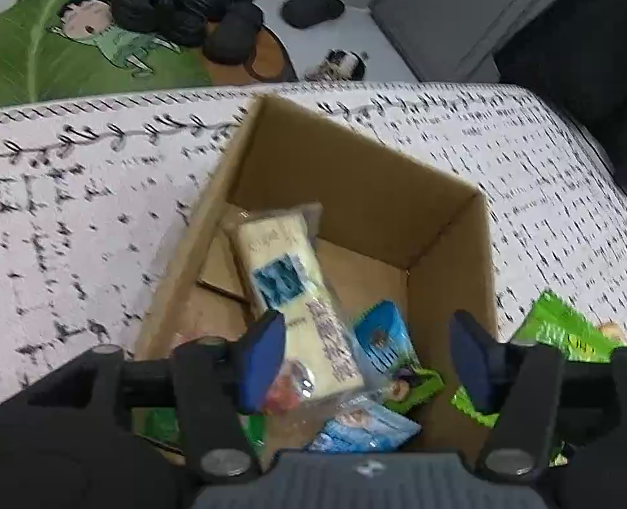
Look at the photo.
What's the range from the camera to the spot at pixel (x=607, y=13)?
0.544 m
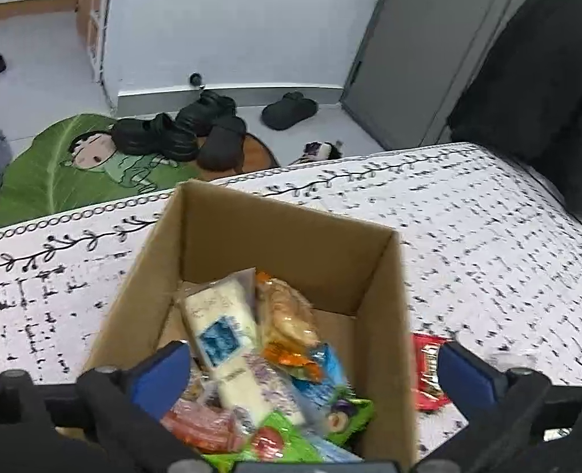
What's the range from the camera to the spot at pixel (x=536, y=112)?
0.559 m
